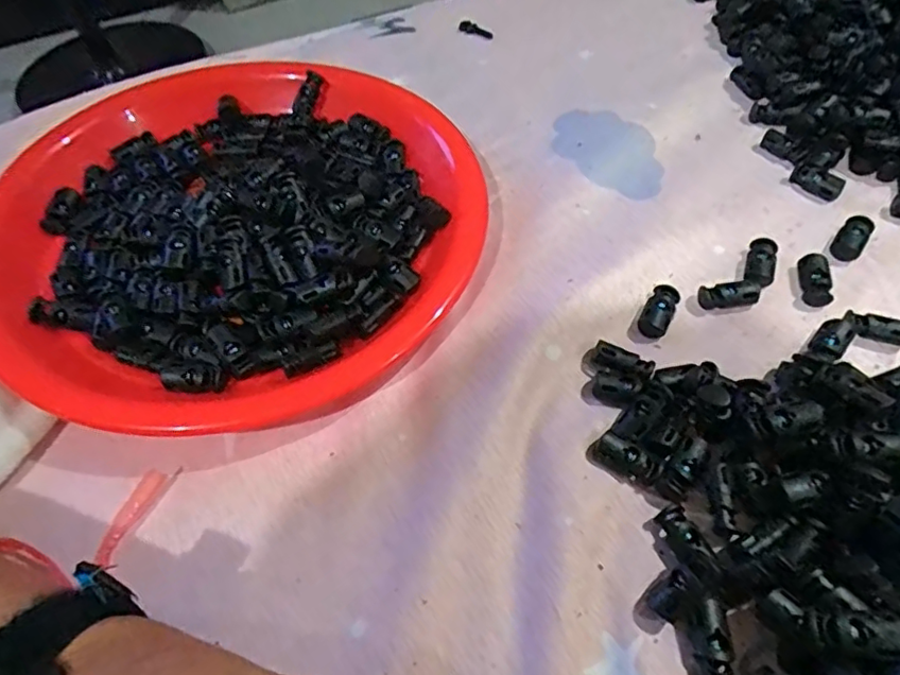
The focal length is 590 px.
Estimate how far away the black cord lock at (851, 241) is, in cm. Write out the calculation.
Edge pixels: (864, 215), (839, 261)
Actual size ≈ 2.7 cm
Size in pixels = √((864 − 839)² + (261 − 215)²) = 52 px
Depth = focal length × actual size / size in pixels = 590 × 2.7 / 52 = 30.6 cm
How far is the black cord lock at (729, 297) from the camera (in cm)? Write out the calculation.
Edge pixels: (697, 299), (761, 291)
Actual size ≈ 3.2 cm
Size in pixels = √((761 − 697)² + (299 − 291)²) = 64 px
Depth = focal length × actual size / size in pixels = 590 × 3.2 / 64 = 29.5 cm
